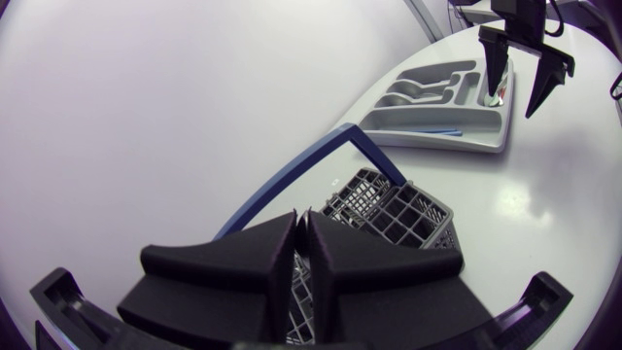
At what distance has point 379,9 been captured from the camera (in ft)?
2.793

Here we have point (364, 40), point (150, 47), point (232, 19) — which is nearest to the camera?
point (150, 47)

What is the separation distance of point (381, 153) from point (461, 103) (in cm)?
30.7

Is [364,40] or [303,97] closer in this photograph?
[303,97]

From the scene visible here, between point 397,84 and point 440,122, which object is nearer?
point 440,122

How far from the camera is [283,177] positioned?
0.157m

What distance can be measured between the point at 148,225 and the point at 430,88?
0.960 meters

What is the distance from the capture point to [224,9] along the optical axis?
0.622 meters

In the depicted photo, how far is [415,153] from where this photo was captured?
1.289 feet

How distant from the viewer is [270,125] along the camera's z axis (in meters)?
0.738

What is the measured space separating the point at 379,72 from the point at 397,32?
0.286 metres

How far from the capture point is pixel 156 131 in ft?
1.960

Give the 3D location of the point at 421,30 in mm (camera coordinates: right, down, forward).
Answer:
(672, -721, 955)

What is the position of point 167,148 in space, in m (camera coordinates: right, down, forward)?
(-0.433, -0.034, 0.617)

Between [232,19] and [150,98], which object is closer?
[150,98]

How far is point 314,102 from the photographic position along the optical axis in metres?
0.785

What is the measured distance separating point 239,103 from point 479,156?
26.41 inches

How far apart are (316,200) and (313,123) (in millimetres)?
352

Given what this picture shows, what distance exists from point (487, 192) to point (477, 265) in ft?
0.353

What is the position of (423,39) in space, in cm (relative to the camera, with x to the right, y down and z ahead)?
(67.7, -66.7, 96.4)

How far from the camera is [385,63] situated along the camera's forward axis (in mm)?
886

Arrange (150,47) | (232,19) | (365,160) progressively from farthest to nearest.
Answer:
(232,19), (150,47), (365,160)

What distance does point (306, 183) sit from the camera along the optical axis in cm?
62.3
